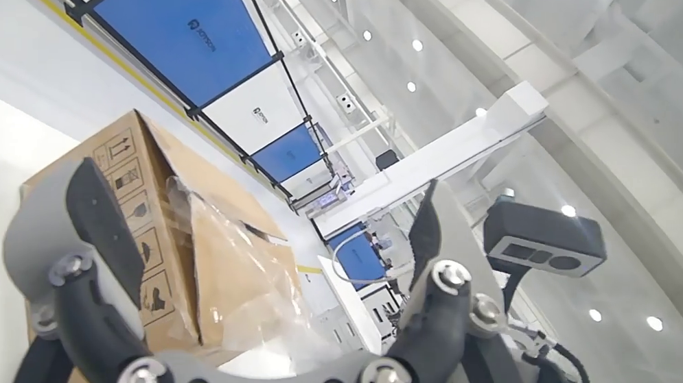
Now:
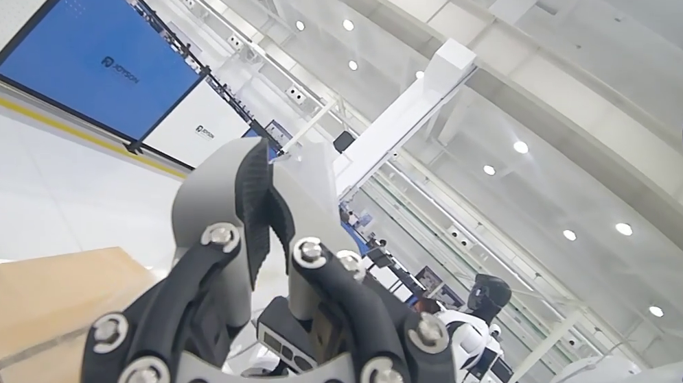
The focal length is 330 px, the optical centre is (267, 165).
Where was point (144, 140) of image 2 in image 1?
[203, 109]
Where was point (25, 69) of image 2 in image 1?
[119, 12]
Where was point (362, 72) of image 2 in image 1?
[419, 96]
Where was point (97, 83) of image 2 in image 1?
[177, 42]
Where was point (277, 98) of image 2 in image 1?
[326, 102]
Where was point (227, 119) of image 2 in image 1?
[284, 109]
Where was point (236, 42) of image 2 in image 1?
[300, 39]
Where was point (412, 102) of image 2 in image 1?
[469, 137]
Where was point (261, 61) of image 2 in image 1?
[320, 62]
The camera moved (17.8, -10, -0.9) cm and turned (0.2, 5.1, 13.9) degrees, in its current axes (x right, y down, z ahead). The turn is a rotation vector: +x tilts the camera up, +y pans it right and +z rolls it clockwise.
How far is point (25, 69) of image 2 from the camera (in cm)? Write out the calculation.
Match in image 1: (119, 12)
Lens distortion: too large to triangulate
Depth by eye ~ 217.3 cm
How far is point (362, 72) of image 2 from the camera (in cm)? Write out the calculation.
Match in image 1: (419, 96)
Lens distortion: small
With the camera's turn undone = (419, 96) rotated by (-0.2, -5.1, -13.9) degrees = (365, 70)
Disparity in x = 365 - 362 = 3 px, too small to triangulate
Depth by eye ~ 909.0 cm
